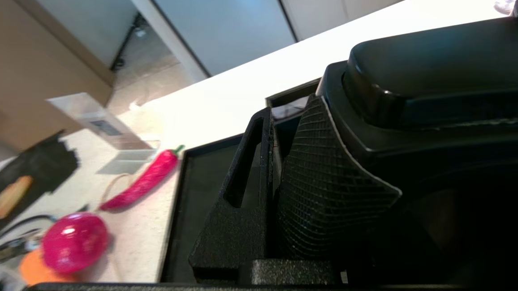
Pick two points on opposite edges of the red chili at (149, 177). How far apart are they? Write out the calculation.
True span ≈ 15.1 cm
Edges: (112, 210), (181, 149)
Span in the image = sqrt((181 - 112)^2 + (210 - 149)^2) = 92 px
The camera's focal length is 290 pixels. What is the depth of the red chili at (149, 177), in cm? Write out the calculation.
Depth = focal length * true span / span in the image = 290 * 15.1 / 92 = 47.6 cm
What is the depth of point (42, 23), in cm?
244.2
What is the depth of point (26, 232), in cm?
54.1
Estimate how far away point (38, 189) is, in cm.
62.4
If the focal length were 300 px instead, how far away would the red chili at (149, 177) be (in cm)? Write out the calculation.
Depth = focal length * true span / span in the image = 300 * 15.1 / 92 = 49.2 cm
